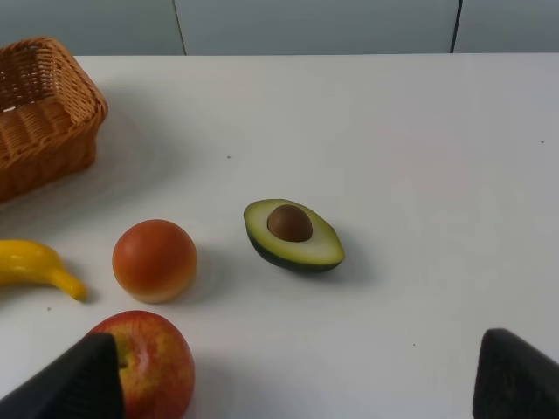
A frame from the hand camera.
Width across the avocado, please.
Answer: 5.5 centimetres.
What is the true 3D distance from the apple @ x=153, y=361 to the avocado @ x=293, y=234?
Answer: 15.2 centimetres.
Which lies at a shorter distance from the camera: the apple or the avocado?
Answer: The apple.
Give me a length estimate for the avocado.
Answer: 8.4 centimetres.
